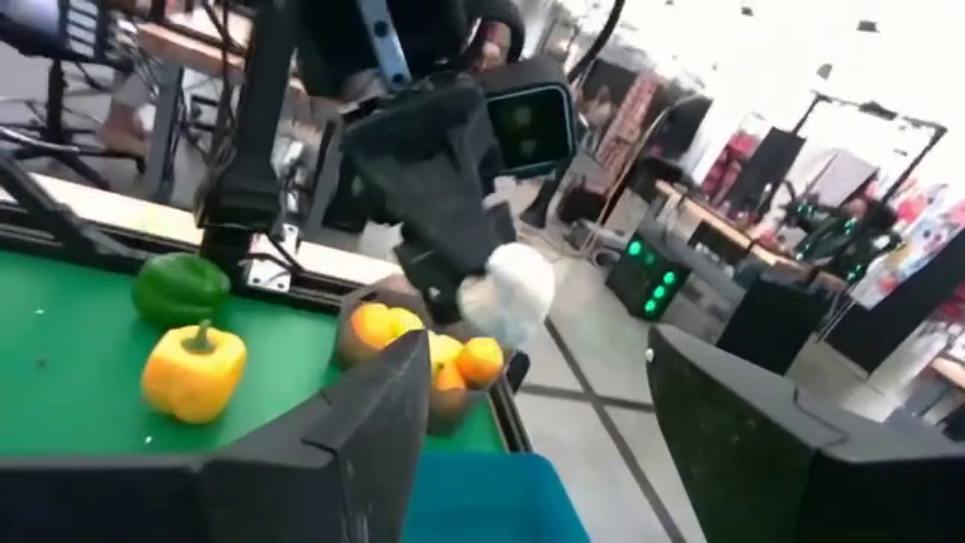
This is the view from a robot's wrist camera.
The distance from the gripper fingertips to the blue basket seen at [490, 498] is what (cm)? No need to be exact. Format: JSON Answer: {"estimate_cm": 43}
